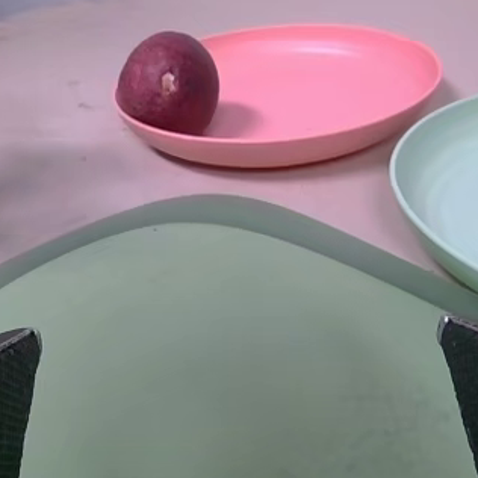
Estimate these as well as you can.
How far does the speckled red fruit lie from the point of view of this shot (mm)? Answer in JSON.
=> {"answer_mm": 326}
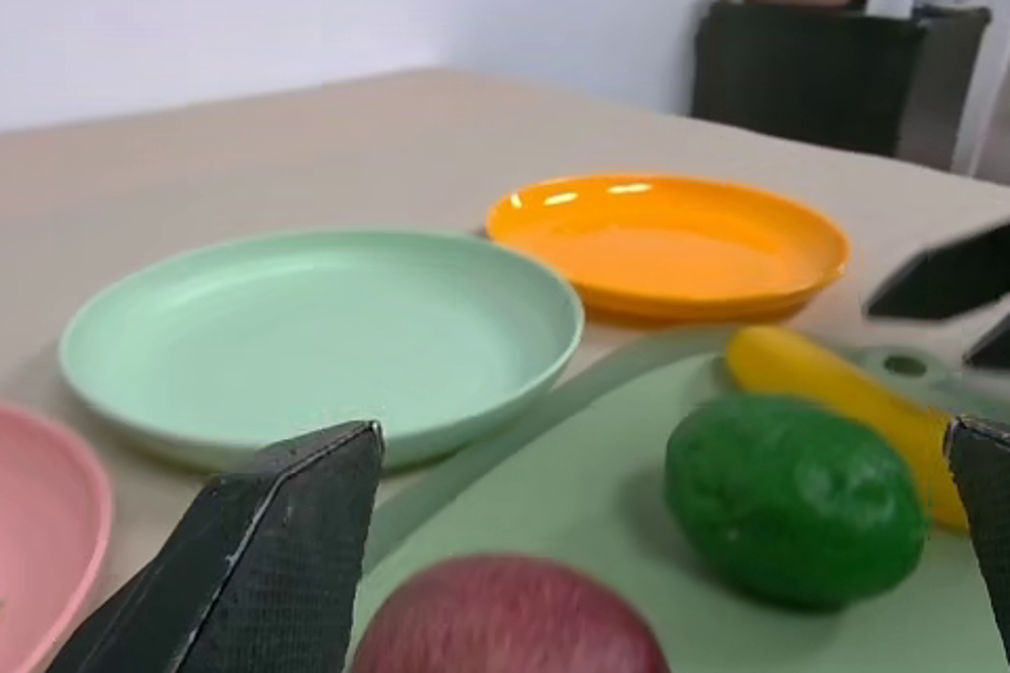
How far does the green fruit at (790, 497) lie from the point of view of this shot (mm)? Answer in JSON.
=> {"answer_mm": 204}
